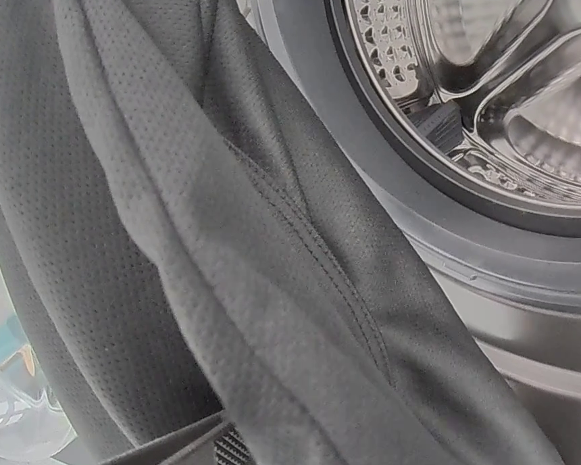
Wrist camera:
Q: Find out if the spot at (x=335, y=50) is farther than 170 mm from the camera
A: yes
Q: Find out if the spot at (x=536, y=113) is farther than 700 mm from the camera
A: no
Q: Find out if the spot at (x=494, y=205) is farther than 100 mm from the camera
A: yes
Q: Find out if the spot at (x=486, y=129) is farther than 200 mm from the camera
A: yes
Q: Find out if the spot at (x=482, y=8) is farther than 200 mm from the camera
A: yes
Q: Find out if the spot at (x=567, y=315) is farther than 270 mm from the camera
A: no
